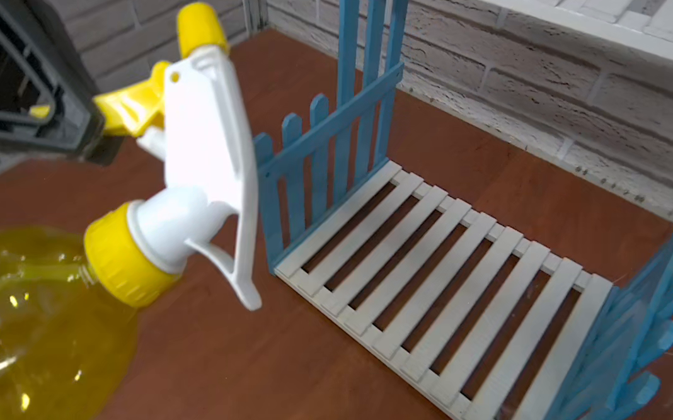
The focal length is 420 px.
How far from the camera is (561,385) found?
14.88 inches

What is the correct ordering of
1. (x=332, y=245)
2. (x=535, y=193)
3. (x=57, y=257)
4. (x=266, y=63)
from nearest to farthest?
(x=57, y=257) < (x=332, y=245) < (x=535, y=193) < (x=266, y=63)

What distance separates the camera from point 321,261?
0.468 metres

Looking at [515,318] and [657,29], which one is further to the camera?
[515,318]

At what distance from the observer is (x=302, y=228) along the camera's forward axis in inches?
18.28

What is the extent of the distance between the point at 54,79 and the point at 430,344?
357 mm

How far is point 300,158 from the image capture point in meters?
0.389

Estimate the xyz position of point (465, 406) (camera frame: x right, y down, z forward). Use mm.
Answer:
(112, 162, 371)

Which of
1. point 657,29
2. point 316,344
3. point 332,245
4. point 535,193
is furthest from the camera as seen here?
point 535,193

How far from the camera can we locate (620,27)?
0.809 feet

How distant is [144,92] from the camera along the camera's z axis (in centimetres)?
14.6

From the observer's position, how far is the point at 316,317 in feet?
1.416

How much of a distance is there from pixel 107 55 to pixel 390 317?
61.2 centimetres

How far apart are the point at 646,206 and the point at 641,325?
0.386 meters

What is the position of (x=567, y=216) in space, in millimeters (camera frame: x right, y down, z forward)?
(277, 10, 535)

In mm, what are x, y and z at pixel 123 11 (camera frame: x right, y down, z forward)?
(-346, -298, 687)

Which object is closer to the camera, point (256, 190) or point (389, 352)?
point (256, 190)

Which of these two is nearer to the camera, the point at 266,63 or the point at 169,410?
the point at 169,410

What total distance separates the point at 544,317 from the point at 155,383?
38.2 centimetres

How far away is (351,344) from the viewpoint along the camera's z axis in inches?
16.31

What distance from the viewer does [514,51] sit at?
1.939ft

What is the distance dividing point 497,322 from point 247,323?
0.816 ft

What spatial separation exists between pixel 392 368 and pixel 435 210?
7.83 inches
